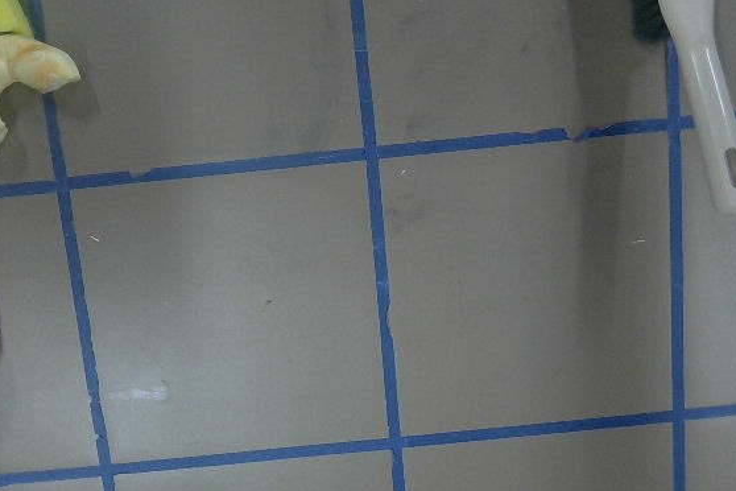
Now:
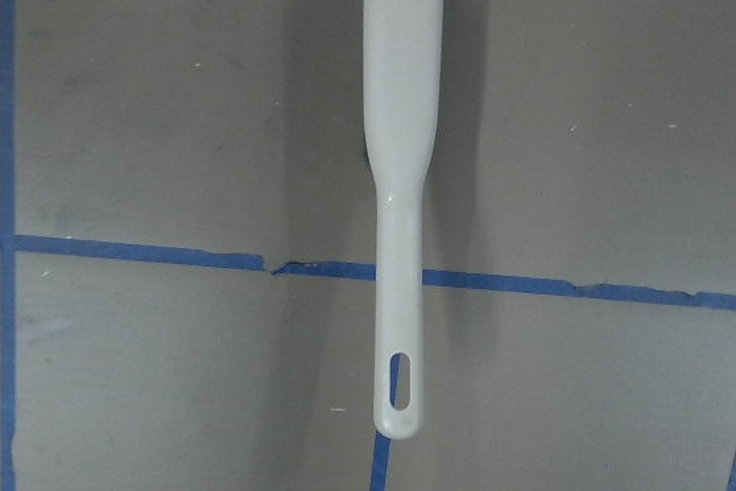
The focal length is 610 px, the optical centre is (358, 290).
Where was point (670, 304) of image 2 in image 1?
out of view
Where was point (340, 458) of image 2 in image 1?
[645, 281]
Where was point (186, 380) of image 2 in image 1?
[517, 238]
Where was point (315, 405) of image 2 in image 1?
[620, 241]
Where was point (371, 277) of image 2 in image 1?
[652, 128]
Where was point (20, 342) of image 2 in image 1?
[387, 231]
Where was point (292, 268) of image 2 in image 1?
[589, 133]
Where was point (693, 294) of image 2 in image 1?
out of view
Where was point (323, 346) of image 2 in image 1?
[620, 191]
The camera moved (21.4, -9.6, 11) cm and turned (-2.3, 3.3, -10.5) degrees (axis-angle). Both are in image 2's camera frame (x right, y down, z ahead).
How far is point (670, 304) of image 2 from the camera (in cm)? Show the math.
In image 1: out of view, so can't triangulate
Depth by eye ≈ 38.1 cm
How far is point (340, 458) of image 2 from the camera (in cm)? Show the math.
In image 1: (645, 281)
Lens distortion: small
With the camera's turn undone = (645, 281) rotated by (2.3, -3.3, 10.5) degrees = (602, 305)
Parallax in x = 602 - 340 = 262 px
Pixels from centre = 602 - 358 = 244 px
Depth = (focal length * move right - pixels from centre * move ahead) / parallax = (610 * 21.4 - 244 * 11) / 262 = (13054 - 2684) / 262 = 10370 / 262 = 39.6 cm
